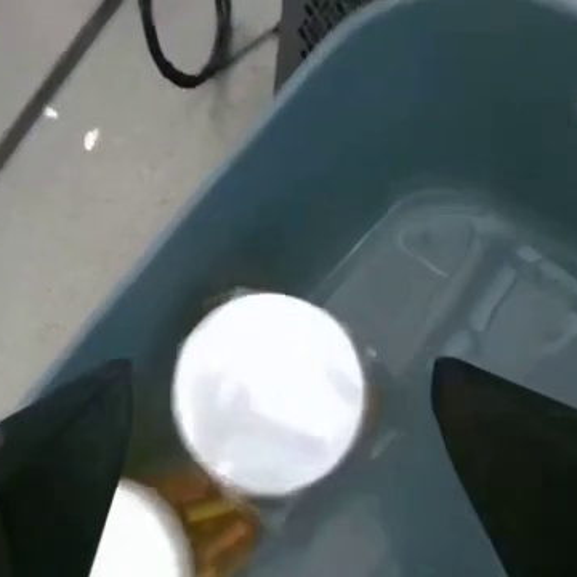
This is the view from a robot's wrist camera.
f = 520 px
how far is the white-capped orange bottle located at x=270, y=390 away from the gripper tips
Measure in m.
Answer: I'd put it at 0.005 metres.
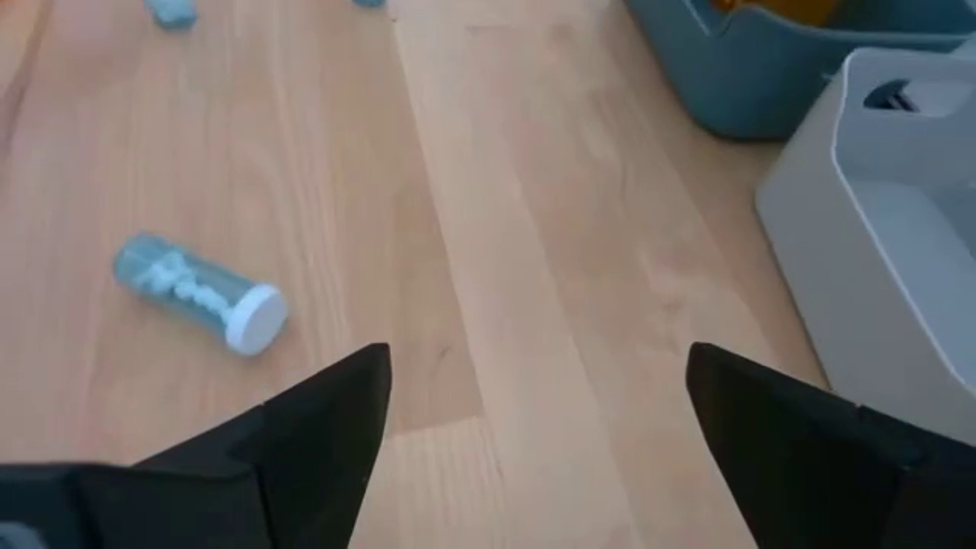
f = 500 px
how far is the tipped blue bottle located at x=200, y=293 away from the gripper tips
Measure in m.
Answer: I'd put it at 0.140 metres.
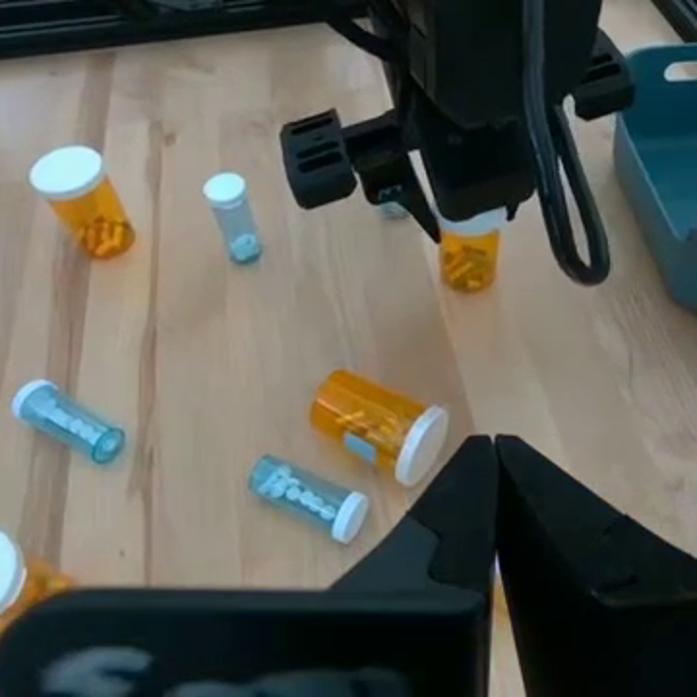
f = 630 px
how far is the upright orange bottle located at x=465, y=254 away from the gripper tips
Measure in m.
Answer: I'd put it at 0.303 metres.
